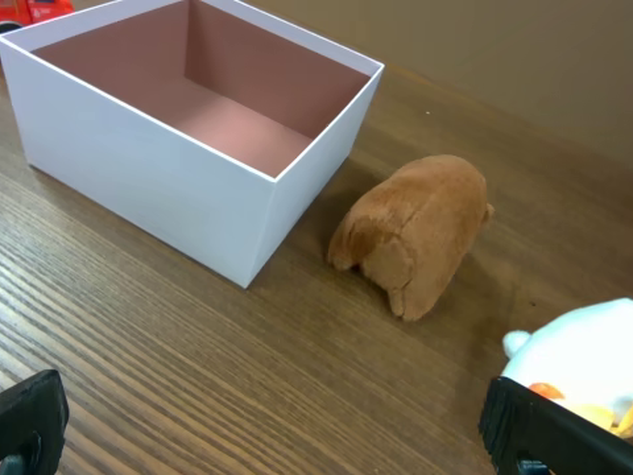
Input: So is point x=303, y=251 further from the camera than 40 centimeters, would you say?
Output: No
Input: How much extra distance from the camera does point x=280, y=343 have compared with point x=116, y=401? A rough figure will do.
Output: 5 centimeters
Input: Would point x=110, y=120 be more than 44 centimeters from the camera in this shot?
Output: No
Input: Estimate how far point x=516, y=224 lies from point x=546, y=230 in the physical scene. A rough figure will do.
Output: 3 centimeters
Input: What's the depth of point x=546, y=230 in this frame? A rough figure will do.
Output: 42 centimeters
Input: how far away is point x=528, y=375 from the camera in this shot
A rough figure will do.
Output: 24 centimeters
Input: Estimate how far point x=303, y=251 lies from point x=528, y=375 in the physical scene. A rough figure will do.
Output: 16 centimeters
